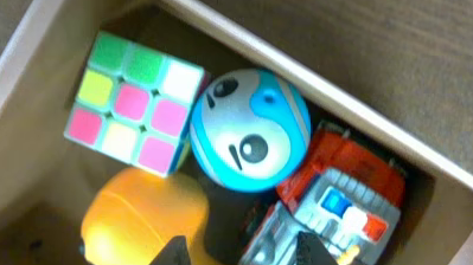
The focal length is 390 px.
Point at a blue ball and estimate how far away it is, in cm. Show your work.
Pixel: (251, 123)
Opposite edges: (250, 69), (250, 191)
Apparent size = 191 - 69 = 122 px
Actual size ~ 5.9 cm
Distance from the camera = focal length * actual size / apparent size = 390 * 5.9 / 122 = 18.9 cm
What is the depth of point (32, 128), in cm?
20.1
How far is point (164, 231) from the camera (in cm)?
18.5
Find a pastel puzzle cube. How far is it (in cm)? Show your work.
Pixel: (141, 86)
Opposite edges: (80, 84), (188, 124)
Apparent size = sqrt((188 - 80)**2 + (124 - 84)**2) = 115 px
Actual size ~ 5.8 cm
Distance from the camera = focal length * actual size / apparent size = 390 * 5.8 / 115 = 19.7 cm
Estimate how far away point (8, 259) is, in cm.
24.0
